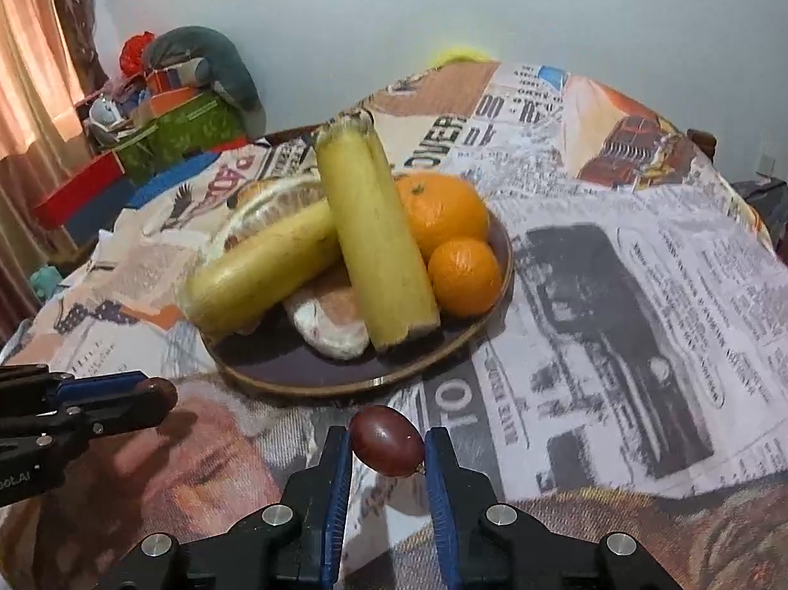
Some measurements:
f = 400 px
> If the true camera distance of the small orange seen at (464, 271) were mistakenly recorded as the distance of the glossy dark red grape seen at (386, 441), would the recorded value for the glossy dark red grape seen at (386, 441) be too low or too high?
too high
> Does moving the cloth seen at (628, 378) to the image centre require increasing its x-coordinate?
no
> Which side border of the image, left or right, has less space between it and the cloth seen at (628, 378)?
right
